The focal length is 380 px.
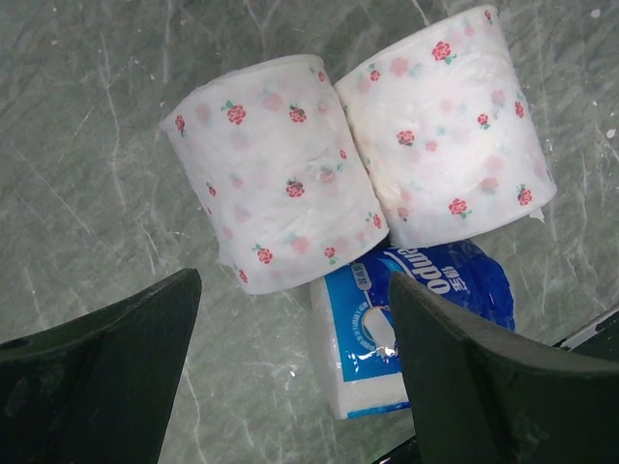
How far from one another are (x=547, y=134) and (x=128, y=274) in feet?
1.183

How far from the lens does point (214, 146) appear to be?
19.6 centimetres

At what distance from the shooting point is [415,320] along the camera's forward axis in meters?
0.109

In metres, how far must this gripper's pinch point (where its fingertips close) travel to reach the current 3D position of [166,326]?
0.057

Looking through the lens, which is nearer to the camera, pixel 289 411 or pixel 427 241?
pixel 427 241

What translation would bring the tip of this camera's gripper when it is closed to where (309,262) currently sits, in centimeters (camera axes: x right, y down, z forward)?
(-0.1, -0.4, 5.5)

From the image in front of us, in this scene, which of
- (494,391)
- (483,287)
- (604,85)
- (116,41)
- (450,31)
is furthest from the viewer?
(604,85)

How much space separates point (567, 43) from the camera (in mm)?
298

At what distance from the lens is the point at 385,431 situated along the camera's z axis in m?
0.337

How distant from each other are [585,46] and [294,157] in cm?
27.3

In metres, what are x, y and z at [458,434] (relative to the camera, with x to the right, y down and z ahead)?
(0.031, 0.042, 0.078)

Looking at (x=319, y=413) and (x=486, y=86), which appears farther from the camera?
(x=319, y=413)

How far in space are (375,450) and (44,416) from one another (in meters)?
0.338

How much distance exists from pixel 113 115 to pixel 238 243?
6.51 inches

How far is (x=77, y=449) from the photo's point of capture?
75mm

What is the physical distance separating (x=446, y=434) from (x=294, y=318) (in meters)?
0.238

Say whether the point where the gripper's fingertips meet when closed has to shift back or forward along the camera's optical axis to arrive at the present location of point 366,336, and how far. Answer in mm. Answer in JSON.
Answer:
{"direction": "forward", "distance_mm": 63}

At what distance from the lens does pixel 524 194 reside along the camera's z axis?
0.678 ft

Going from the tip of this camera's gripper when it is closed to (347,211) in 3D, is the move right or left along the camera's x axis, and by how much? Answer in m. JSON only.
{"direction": "right", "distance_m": 0.020}

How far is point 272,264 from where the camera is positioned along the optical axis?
20.7 centimetres

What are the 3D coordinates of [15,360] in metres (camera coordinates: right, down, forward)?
(-0.049, 0.021, 0.063)

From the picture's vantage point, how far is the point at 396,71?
202 millimetres

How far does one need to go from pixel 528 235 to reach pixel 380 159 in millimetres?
176

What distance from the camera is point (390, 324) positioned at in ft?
0.702

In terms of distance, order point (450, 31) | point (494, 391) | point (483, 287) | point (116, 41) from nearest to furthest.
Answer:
point (494, 391)
point (450, 31)
point (483, 287)
point (116, 41)

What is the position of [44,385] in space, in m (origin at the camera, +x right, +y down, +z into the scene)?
(-0.045, 0.026, 0.064)

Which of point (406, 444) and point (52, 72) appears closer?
point (52, 72)
